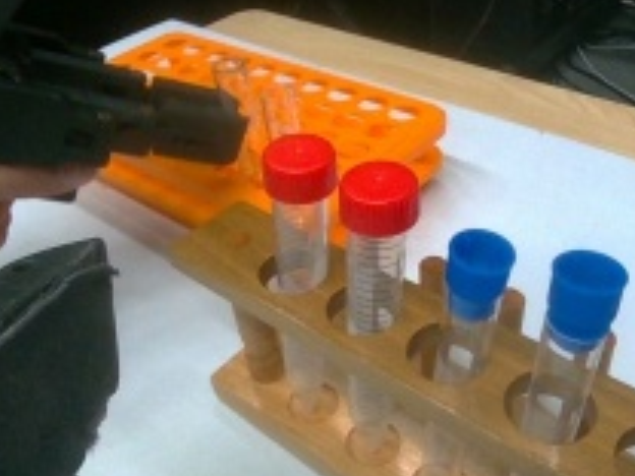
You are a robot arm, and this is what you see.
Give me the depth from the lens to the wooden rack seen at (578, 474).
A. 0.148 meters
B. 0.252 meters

A

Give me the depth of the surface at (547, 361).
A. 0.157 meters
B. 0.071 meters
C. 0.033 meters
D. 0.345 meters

A

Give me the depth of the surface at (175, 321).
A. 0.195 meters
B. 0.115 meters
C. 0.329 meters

C

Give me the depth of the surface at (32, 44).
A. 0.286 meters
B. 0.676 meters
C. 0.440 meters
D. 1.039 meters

A

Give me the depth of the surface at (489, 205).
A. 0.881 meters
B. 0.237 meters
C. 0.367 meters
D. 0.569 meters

C

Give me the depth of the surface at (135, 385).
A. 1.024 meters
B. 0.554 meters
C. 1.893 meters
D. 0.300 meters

D

